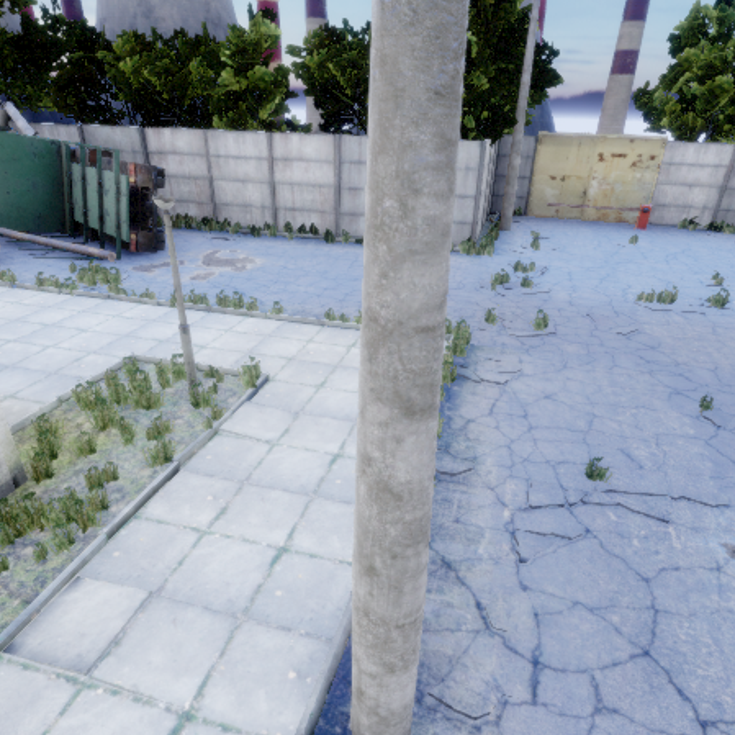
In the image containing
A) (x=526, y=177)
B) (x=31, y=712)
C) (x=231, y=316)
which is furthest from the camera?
(x=526, y=177)

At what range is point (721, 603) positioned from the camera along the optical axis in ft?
17.8

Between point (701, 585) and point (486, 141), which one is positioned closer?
point (701, 585)

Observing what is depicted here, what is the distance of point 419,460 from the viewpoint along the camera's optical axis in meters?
2.85

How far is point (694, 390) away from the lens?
9.95 meters

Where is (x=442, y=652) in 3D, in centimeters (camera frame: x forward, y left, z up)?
(485, -72, -273)

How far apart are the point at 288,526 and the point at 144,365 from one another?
18.6ft

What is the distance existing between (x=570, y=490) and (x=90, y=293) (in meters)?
12.9

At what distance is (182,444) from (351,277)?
9670mm

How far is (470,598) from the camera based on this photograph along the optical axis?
543 centimetres

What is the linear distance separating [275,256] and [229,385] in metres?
9.92

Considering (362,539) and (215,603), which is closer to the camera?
(362,539)

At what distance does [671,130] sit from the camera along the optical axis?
31274 mm

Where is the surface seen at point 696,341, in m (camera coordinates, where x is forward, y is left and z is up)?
(12.26, -7.76, 0.59)

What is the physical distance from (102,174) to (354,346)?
1215 centimetres

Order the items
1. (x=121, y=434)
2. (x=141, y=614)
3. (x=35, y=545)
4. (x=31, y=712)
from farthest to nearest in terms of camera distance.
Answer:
(x=121, y=434) > (x=35, y=545) > (x=141, y=614) > (x=31, y=712)

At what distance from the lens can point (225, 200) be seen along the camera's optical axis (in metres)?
22.6

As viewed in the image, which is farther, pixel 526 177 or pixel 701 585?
pixel 526 177

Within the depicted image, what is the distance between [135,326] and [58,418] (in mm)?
4157

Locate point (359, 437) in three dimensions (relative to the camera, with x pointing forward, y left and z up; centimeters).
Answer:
(294, 4, -40)

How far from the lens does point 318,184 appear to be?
21.3 meters

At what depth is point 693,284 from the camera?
54.9 feet

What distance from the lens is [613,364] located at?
1098 cm
